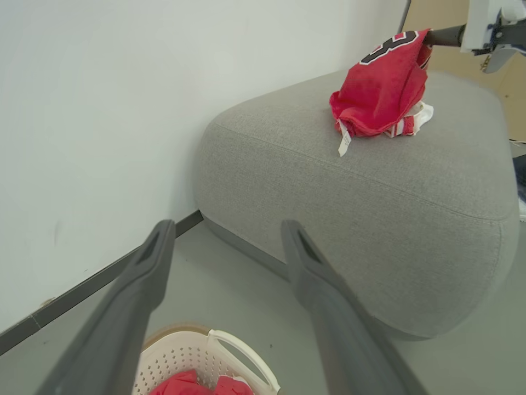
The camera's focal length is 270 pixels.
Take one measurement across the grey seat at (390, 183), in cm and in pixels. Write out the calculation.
Actual size ≈ 50.6 cm
Opposite edges: (236, 106), (515, 247)
Size in the image = √((515 − 236)² + (247 − 106)²) = 313 px
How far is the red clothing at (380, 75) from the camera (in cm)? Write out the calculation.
Actual size ≈ 10.4 cm
Opposite edges: (365, 56), (408, 111)
Size in the image = √((408 − 365)² + (111 − 56)²) = 70 px
Depth = focal length × actual size ÷ size in the image = 270 × 10.4 ÷ 70 = 40.1 cm
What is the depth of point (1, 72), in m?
0.320
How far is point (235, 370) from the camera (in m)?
0.354
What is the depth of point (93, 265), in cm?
56.1
